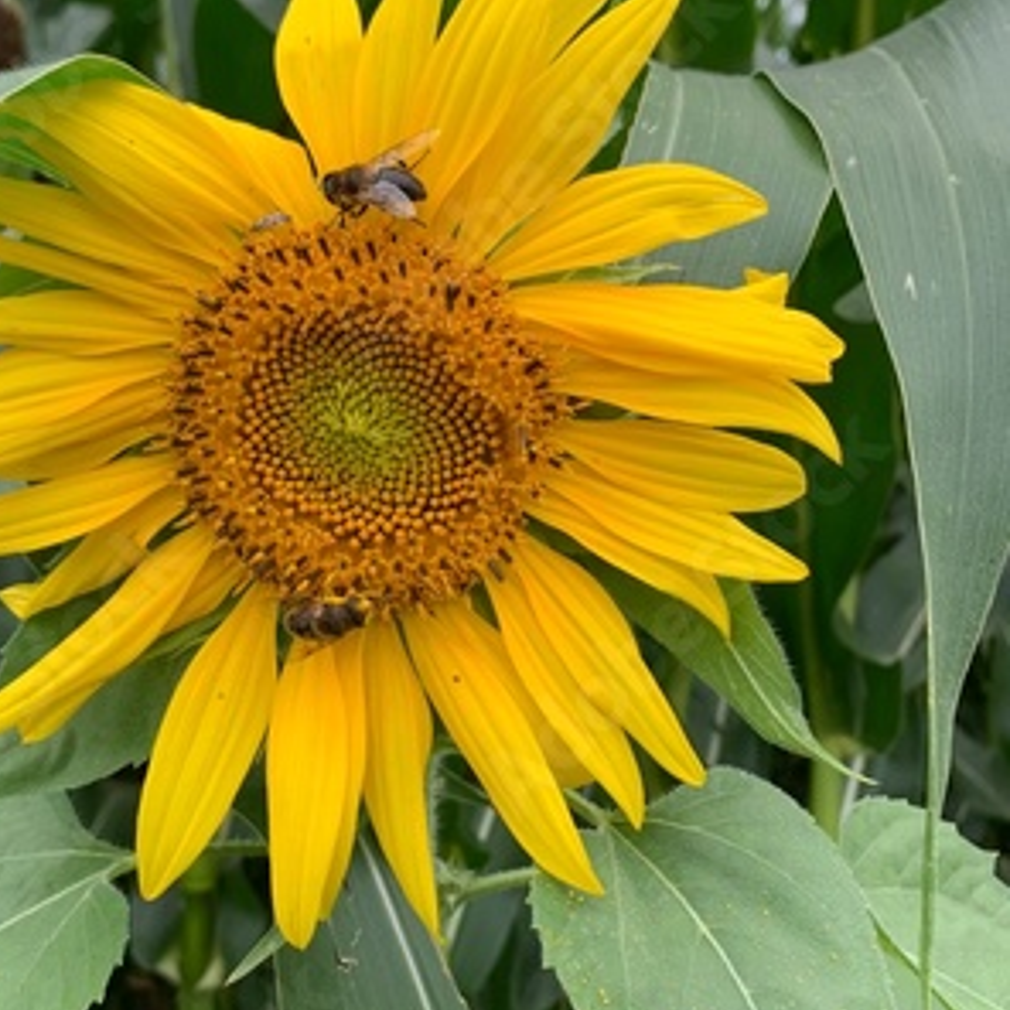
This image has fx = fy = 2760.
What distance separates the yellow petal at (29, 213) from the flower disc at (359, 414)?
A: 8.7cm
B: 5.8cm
B
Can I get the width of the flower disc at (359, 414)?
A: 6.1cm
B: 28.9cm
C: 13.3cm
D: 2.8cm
A
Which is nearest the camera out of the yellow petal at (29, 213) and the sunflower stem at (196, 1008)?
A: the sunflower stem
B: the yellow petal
B
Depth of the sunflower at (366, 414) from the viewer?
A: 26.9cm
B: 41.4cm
B
